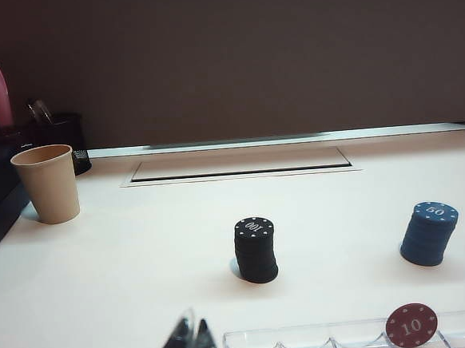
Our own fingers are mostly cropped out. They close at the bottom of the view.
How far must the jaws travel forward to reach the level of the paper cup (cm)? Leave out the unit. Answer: 34.4
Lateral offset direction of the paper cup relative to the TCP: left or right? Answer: left
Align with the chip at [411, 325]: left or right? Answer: right
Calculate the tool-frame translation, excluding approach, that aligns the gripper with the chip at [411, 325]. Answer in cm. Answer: right 14.1; down 13.6
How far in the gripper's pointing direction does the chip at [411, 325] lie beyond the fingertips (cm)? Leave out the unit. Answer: 12.0
